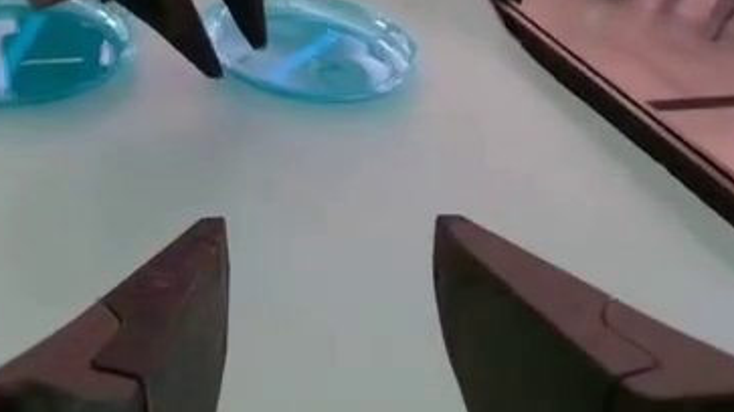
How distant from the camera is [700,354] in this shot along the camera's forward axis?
7.0 cm

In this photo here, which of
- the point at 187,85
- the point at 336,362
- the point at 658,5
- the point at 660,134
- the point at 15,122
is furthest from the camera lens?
the point at 658,5

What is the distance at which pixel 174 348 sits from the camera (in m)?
0.071

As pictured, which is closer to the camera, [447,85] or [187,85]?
[187,85]

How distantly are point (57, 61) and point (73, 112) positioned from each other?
53mm

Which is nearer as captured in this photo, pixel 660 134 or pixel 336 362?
pixel 336 362

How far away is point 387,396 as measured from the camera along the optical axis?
262mm

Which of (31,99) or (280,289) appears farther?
(31,99)

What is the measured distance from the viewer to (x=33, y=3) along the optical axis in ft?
0.958

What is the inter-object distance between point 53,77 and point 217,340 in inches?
12.61

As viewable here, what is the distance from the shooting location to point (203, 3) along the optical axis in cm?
46.3

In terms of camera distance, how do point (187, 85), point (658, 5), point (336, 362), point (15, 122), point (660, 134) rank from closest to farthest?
1. point (336, 362)
2. point (15, 122)
3. point (187, 85)
4. point (660, 134)
5. point (658, 5)

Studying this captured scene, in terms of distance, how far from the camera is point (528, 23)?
534 millimetres

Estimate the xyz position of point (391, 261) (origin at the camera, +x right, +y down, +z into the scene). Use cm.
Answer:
(1.0, 2.5, 31.6)

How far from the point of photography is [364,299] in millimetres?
295

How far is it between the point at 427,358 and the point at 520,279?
0.662 ft

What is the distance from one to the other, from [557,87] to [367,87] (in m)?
0.145

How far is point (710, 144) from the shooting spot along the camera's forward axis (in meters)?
2.230

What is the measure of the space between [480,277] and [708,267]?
0.320 metres

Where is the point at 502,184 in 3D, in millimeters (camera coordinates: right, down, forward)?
(73, -13, 381)

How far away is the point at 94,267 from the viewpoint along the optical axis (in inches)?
10.57

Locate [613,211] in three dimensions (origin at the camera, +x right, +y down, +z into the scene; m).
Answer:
(0.132, 0.001, 0.386)

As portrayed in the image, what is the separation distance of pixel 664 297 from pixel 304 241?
0.570 feet
